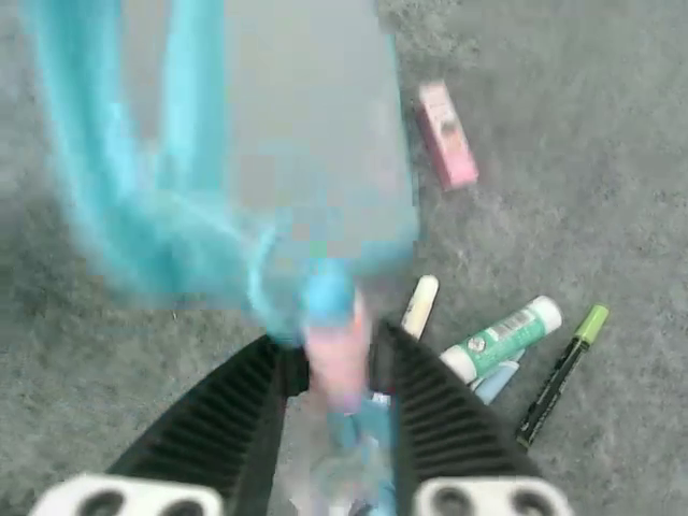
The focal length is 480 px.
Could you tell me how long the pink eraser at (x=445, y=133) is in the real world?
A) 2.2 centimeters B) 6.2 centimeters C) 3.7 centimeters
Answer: B
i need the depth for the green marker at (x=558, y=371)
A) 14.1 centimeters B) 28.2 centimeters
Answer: B
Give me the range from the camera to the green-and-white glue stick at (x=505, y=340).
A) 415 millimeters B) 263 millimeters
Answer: B
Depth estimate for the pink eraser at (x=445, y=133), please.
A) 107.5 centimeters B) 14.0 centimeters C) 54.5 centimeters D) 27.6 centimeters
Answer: D
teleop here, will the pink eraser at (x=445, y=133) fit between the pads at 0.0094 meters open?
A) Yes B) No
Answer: B
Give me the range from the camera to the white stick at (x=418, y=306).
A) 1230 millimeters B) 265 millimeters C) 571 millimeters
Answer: B
